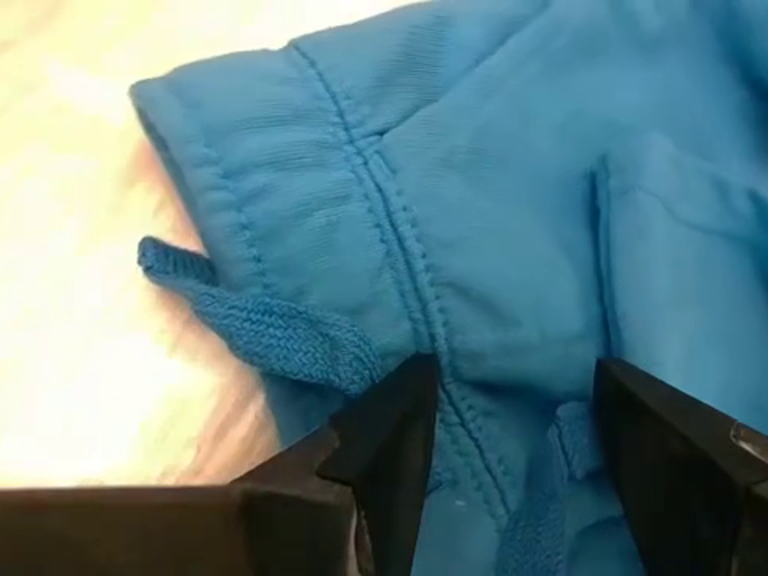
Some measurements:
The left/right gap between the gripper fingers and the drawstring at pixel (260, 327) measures 1.9 inches left.
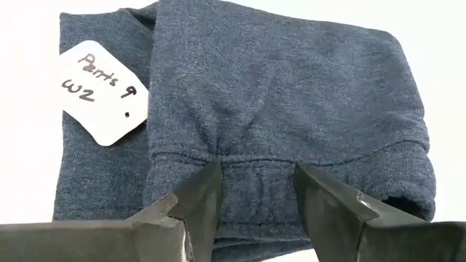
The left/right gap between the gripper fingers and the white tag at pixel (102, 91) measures 3.3 inches left.
